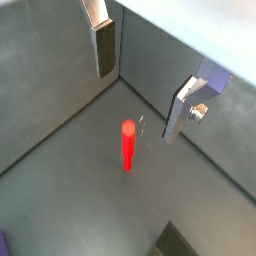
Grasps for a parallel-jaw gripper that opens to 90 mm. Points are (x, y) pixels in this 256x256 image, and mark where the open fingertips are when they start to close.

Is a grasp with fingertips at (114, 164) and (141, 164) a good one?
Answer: No

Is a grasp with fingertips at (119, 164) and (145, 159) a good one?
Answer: No

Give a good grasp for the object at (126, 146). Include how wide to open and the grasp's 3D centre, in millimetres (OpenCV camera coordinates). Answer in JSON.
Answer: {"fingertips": [[116, 142], [140, 143]], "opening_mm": 41, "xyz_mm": [6, 18, 264]}

